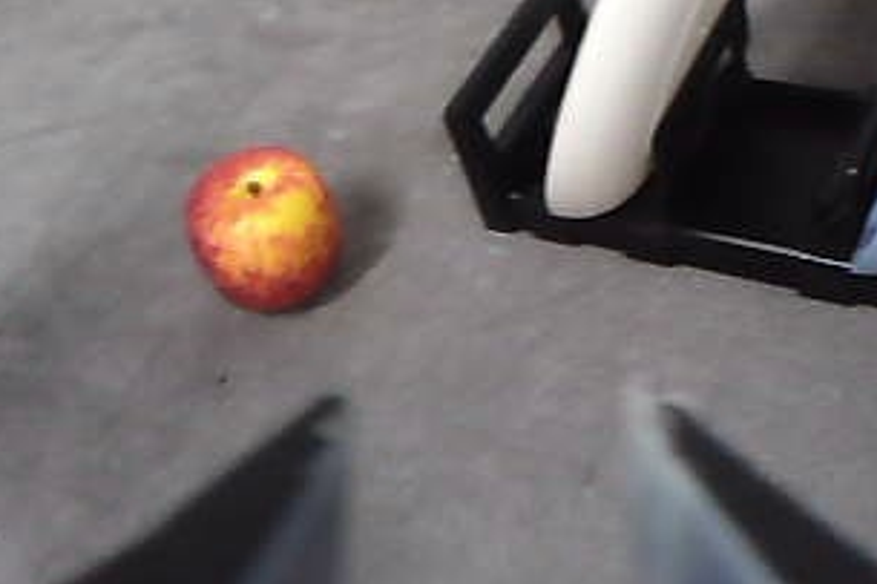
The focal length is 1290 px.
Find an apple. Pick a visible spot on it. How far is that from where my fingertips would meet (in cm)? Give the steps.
Where the fingertips would meet: at (510, 421), depth ≈ 13.4 cm
Apple: at (263, 217), depth ≈ 59.2 cm
Forward = object depth - fingertip depth = 59.2 - 13.4 = 45.8 cm
Right of the fingertips ≈ -11.4 cm
Down from the fingertips ≈ -0.5 cm
Straight-line distance = sqrt(forward^2 + right^2 + down^2) = sqrt(45.8^2 + (-11.4)^2 + (-0.5)^2) = 47.2 cm
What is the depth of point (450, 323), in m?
0.600
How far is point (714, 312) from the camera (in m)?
0.566
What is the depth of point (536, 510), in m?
0.520
